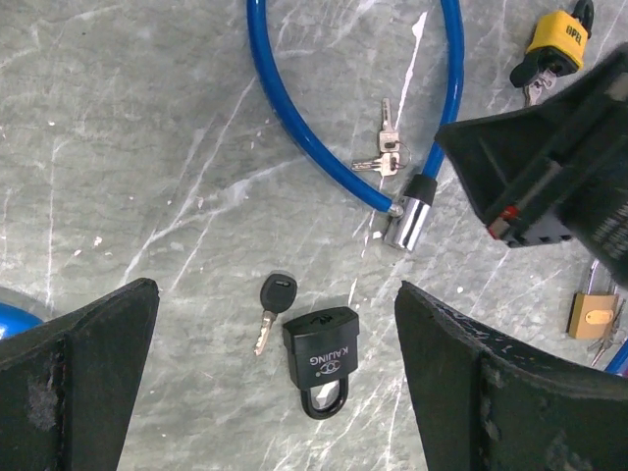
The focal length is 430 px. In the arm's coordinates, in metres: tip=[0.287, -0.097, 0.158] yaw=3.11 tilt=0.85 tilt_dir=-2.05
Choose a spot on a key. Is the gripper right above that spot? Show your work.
Key: pixel (387, 136)
Going straight down, the gripper lands at: (186, 235)
Error right in the picture ≈ 0.156 m
Error up in the picture ≈ 0.071 m
Picture right, in the arm's axes = (cos(yaw), sin(yaw)) = (cos(3.11), sin(3.11)) = (-1.000, 0.032)
Picture up, in the arm's axes = (-sin(yaw), cos(yaw)) = (-0.032, -1.000)
Move = error right × picture right + error up × picture up = 0.156 × (-1.000, 0.032) + 0.071 × (-0.032, -1.000) = (-0.158, -0.066) m
Goal = tip + move = (0.287, -0.097) + (-0.158, -0.066) = (0.129, -0.163) m
Distance to move = √((-0.158)² + (-0.066)²) = 0.171 m
Lined up (within 0.02 m)? 0.171 ≥ 0.02, so no
